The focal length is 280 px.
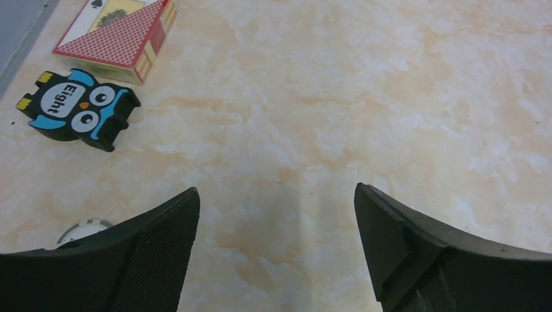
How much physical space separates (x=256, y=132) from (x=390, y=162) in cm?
11.0

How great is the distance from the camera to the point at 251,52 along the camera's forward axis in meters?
0.26

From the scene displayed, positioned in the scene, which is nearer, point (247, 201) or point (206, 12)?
point (247, 201)

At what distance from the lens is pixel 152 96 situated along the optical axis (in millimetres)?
233

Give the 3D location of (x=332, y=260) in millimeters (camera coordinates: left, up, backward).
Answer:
(-35, -72, -191)

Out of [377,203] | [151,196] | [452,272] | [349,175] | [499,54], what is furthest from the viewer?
[499,54]

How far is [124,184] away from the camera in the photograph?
0.20m

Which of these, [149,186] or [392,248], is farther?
[149,186]

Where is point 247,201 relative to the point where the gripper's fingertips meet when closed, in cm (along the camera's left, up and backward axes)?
(2.4, -1.3, -5.4)

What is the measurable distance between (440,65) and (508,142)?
0.09 metres

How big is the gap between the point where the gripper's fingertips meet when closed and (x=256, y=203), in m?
0.06

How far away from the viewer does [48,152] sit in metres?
0.20

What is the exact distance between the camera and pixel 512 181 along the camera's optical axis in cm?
22.9

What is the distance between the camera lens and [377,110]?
9.72 inches

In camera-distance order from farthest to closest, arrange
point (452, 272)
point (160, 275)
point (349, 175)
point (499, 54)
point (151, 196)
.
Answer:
point (499, 54)
point (349, 175)
point (151, 196)
point (160, 275)
point (452, 272)

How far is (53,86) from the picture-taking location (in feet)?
0.68

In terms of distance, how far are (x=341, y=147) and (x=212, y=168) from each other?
103 mm

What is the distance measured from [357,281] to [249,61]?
201 millimetres

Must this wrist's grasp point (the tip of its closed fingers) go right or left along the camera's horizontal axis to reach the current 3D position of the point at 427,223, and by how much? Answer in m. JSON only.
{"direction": "right", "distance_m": 0.054}

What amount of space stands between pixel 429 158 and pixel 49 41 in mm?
343

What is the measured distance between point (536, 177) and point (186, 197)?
278mm

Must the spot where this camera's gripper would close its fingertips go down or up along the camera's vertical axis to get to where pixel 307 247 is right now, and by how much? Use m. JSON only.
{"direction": "down", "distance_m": 0.044}

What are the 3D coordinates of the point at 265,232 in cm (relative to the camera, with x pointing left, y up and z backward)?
(1.0, -5.3, -19.6)

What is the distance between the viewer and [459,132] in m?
0.24

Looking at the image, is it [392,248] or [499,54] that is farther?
[499,54]

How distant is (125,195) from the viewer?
197 mm

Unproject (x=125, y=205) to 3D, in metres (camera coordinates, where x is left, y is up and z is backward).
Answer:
(0.108, -0.035, -0.194)
